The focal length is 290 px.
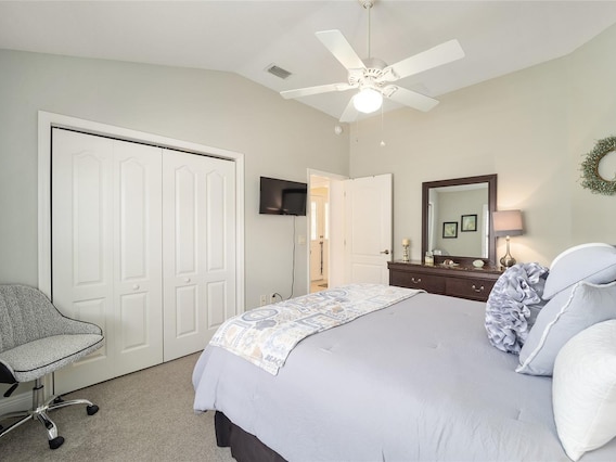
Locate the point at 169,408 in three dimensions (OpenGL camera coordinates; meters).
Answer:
(-1.00, -1.29, -2.18)

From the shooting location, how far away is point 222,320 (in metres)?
3.39

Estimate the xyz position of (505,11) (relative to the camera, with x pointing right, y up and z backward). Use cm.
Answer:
(157, 173, -222)

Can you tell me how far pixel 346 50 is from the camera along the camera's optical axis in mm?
1796

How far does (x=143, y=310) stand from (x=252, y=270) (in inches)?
46.2

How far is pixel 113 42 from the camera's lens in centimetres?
239

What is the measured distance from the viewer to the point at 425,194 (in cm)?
385

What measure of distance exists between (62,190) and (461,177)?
407 centimetres

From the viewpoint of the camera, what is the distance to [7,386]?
86.8 inches

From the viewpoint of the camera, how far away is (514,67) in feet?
10.2

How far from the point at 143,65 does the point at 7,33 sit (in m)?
0.90

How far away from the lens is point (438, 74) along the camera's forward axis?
3.21 meters

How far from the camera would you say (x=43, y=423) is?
6.29ft

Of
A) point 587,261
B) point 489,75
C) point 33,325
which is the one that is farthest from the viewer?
point 489,75

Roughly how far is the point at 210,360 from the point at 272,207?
7.40ft

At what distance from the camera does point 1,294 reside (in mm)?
2116

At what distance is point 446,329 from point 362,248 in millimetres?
2871

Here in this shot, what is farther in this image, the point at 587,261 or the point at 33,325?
the point at 33,325

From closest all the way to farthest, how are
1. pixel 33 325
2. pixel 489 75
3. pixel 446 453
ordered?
pixel 446 453 → pixel 33 325 → pixel 489 75

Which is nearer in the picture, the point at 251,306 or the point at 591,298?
the point at 591,298

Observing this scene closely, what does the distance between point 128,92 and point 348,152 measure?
3104 millimetres

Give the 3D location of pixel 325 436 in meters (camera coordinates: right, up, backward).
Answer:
(0.07, -0.79, -1.12)

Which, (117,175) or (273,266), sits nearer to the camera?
(117,175)
